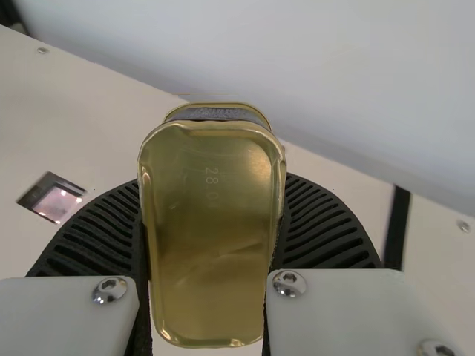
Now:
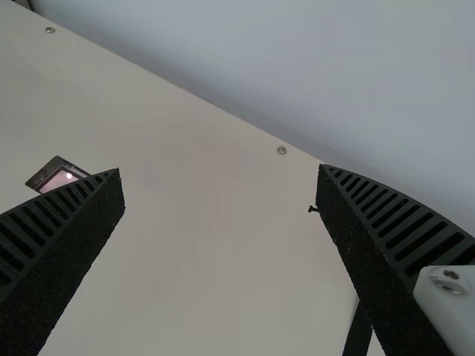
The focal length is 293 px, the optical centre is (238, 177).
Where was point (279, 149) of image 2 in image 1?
hidden
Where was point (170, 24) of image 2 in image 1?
[157, 32]
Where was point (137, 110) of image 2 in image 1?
[129, 120]
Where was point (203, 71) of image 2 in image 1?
[195, 76]
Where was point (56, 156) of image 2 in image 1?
[48, 172]
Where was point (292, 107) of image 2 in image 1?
[287, 104]
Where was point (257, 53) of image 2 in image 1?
[245, 50]
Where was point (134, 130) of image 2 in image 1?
[127, 140]
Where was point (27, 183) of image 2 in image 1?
[19, 201]
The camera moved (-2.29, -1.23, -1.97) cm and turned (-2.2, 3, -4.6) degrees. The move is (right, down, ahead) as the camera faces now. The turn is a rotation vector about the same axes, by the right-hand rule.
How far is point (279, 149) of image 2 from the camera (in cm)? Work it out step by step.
Same point in image 1: hidden, so can't triangulate
Depth ≈ 44.1 cm
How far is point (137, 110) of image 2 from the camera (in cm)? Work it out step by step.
Same point in image 1: (129, 120)
Lens distortion: small
Without the rotation = (129, 120) rotated by (2.2, -3, 4.6) degrees = (116, 97)
Shift in x = 116 - 137 = -21 px
Pixels from centre = 116 - 238 = -122 px
Depth = (focal length · move right - pixels from centre · move ahead) / shift = (293 · (-2.29) - (-122) · (-1.97)) / (-21) = (-670.97 - 240.34) / (-21) = -911.31 / (-21) = 43.4 cm
